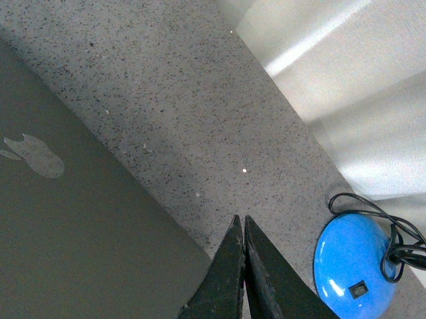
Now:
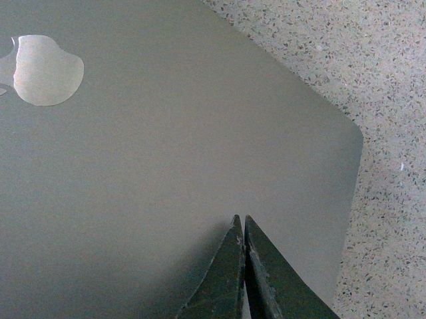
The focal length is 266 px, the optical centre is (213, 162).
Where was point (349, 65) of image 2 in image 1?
[216, 210]
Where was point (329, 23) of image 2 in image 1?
[207, 180]
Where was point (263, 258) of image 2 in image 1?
on the gripper
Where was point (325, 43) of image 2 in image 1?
[202, 193]
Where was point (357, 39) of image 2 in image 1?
[224, 193]
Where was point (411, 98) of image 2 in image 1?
hidden
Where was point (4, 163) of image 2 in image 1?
out of view
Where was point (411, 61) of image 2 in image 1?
[259, 212]
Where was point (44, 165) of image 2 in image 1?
out of view
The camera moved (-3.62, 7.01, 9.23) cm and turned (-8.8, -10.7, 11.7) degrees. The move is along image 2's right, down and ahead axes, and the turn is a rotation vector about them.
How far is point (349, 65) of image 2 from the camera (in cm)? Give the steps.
Match in image 1: (216, 210)
Lens distortion: small
With the camera's turn undone = (216, 210) rotated by (8.8, 10.7, -11.7) degrees = (271, 163)
Shift in y = 163 - 65 = 98 px
Pixels from centre = 163 - 162 = 1 px
Depth = (focal length * move down - pixels from centre * move ahead) / shift = (266 * 7.01 - 1 * 9.23) / 98 = (1864.66 - 9.23) / 98 = 1855.43 / 98 = 18.9 cm
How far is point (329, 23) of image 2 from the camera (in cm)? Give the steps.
Match in image 1: (207, 180)
Lens distortion: small
With the camera's turn undone = (207, 180) rotated by (8.8, 10.7, -11.7) degrees = (256, 135)
Shift in y = 135 - 23 = 112 px
Pixels from centre = 135 - 162 = -27 px
Depth = (focal length * move down - pixels from centre * move ahead) / shift = (266 * 7.01 - (-27) * 9.23) / 112 = (1864.66 - (-249.21)) / 112 = 2113.87 / 112 = 18.9 cm
